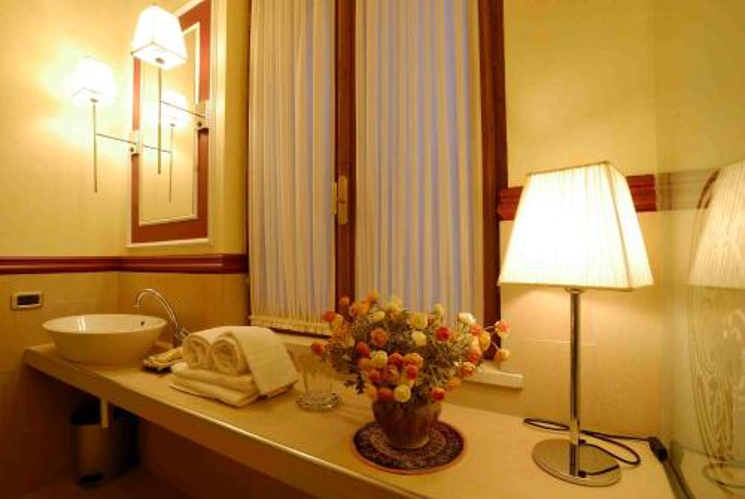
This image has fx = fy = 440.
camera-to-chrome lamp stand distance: 76.0 centimetres
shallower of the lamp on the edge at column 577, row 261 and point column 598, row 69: the lamp on the edge at column 577, row 261
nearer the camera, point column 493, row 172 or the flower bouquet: the flower bouquet
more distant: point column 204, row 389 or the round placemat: point column 204, row 389
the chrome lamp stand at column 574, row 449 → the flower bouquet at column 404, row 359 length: 34.3 centimetres
